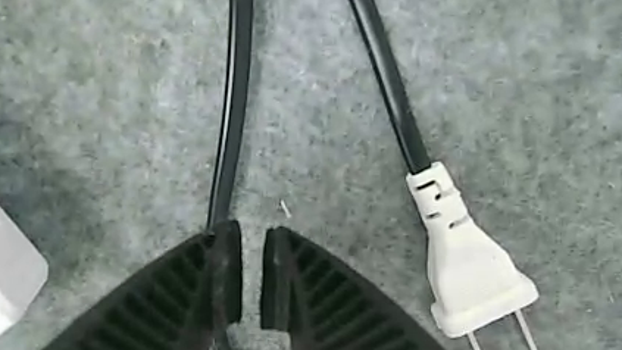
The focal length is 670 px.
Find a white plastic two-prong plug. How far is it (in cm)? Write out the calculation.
Pixel: (480, 286)
Edge pixels: (434, 293), (498, 244)
Size in the image = √((498 − 434)² + (293 − 244)²) = 81 px
Actual size ≈ 1.9 cm
Distance = focal length × actual size ÷ size in the image = 670 × 1.9 ÷ 81 = 15.7 cm
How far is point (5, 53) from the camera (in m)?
0.147
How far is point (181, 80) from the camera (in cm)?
15.2
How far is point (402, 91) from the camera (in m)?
0.156
